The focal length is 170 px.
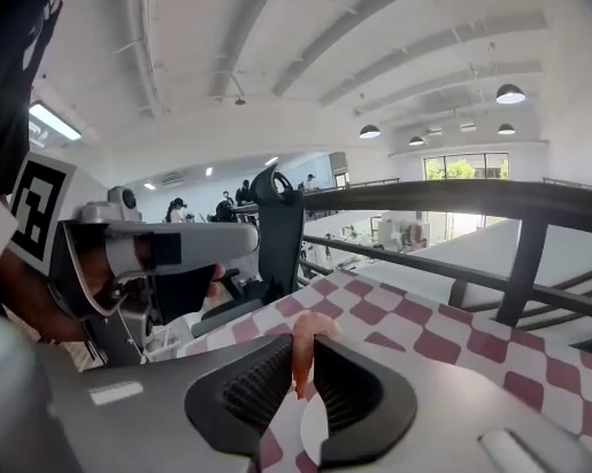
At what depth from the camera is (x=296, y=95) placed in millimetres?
3863

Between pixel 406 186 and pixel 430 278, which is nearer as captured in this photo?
pixel 406 186

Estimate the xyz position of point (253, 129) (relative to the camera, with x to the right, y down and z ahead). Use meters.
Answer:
(-1.026, -2.579, 3.782)

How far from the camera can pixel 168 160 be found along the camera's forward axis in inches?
122.85

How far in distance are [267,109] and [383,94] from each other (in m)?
3.228

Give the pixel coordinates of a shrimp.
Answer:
(301, 351)

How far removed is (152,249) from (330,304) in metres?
0.437

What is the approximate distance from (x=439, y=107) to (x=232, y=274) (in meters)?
6.529

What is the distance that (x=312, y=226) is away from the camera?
525.0cm

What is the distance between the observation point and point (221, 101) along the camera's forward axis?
3.142 m

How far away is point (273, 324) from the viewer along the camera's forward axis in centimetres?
41.3

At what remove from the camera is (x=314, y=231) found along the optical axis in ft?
17.468

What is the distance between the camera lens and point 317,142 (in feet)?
14.881

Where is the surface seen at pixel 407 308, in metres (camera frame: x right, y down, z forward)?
(0.270, 0.172, 0.354)

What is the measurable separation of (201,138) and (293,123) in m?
2.296

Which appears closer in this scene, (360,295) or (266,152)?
(360,295)

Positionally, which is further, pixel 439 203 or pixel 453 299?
pixel 453 299

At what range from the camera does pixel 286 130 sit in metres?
4.120
